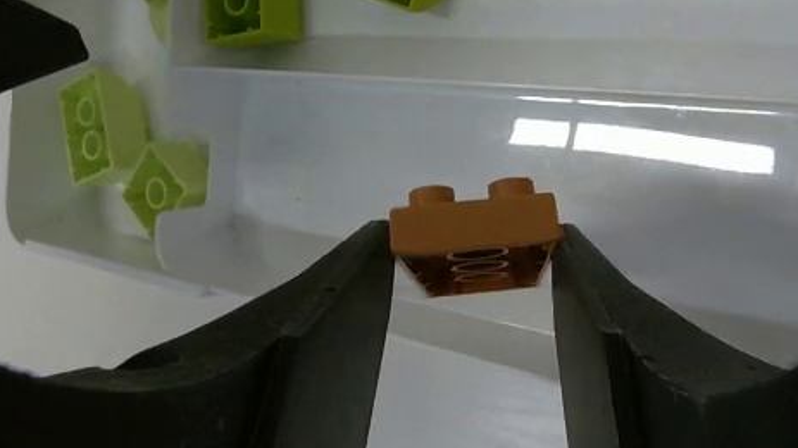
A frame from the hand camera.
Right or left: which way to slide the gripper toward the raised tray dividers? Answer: Right
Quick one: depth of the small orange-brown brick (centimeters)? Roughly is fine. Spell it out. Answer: Thirteen centimetres
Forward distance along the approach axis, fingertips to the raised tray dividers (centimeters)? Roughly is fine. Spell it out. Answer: Seven centimetres
